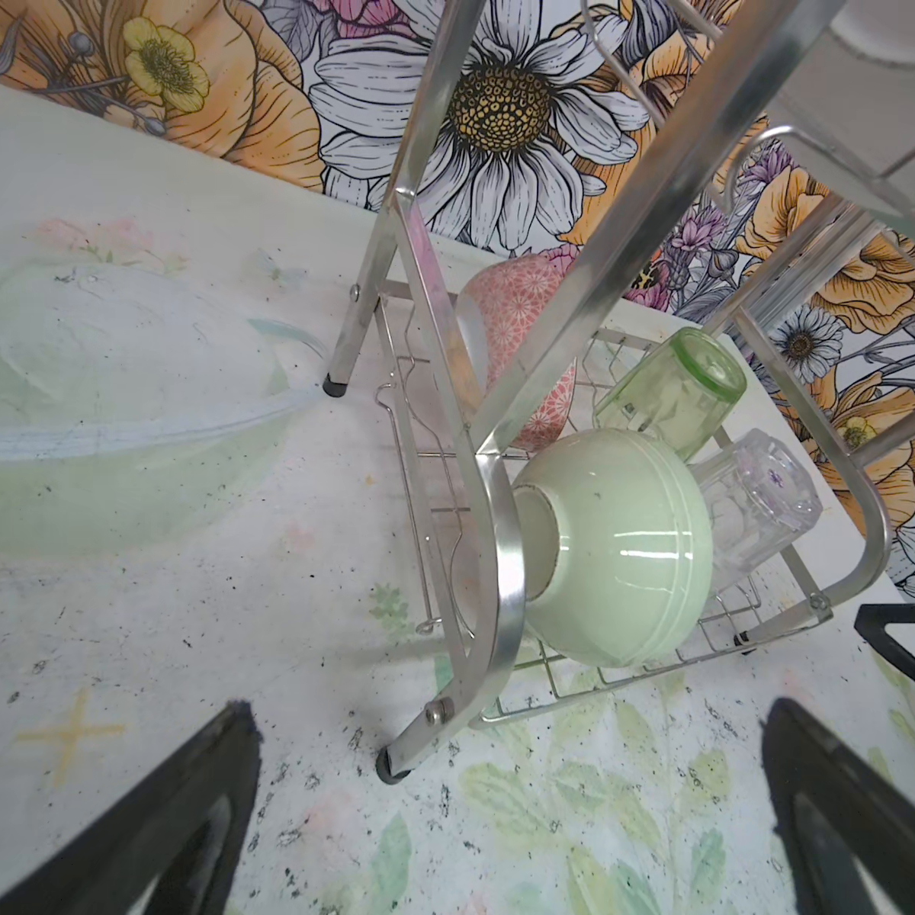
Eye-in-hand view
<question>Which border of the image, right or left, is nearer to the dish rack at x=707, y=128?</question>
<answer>right</answer>
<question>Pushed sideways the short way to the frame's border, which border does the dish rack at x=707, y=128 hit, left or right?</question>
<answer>right</answer>
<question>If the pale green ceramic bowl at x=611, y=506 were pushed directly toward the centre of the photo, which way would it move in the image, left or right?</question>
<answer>left</answer>
